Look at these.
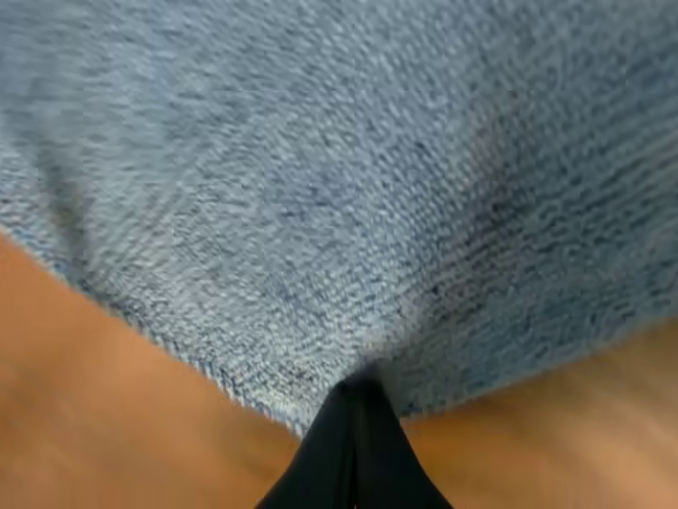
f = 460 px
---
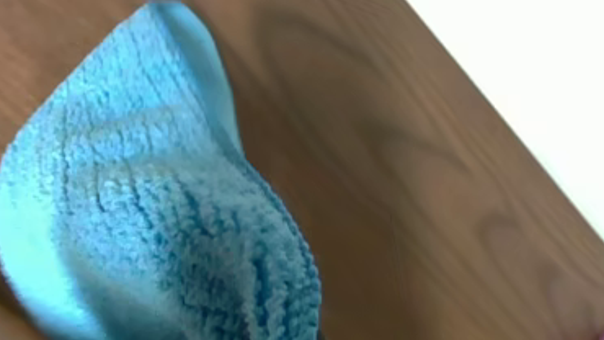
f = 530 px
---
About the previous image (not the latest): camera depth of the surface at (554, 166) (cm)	7.4
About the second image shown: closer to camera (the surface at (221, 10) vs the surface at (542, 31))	surface at (221, 10)
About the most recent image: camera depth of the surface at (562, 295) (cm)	48.4
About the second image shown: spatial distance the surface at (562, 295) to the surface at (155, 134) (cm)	44.5
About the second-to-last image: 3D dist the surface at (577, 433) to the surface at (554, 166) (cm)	5.5
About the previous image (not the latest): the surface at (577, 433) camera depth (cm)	9.2
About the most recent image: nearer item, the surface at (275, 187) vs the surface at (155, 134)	surface at (155, 134)
